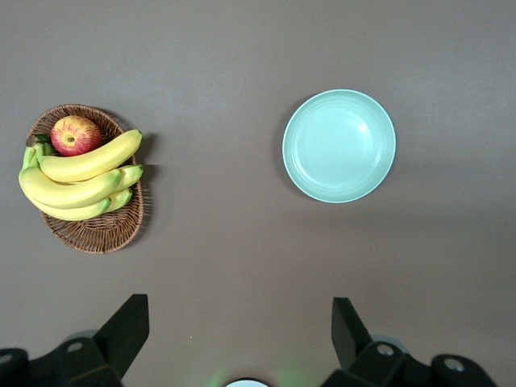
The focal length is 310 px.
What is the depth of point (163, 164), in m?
0.592
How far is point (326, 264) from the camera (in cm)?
62.4
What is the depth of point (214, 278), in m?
0.641
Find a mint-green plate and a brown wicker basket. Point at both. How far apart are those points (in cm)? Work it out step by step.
Mint-green plate: pixel (339, 139), depth ≈ 56.4 cm
Brown wicker basket: pixel (102, 234), depth ≈ 61.5 cm
Gap in the image plane ≈ 48.9 cm
Depth gap = 61.5 - 56.4 = 5.1 cm
Total distance = √(gap in the image plane² + depth gap²) = √(48.9² + 5.1²) = 49.2 cm
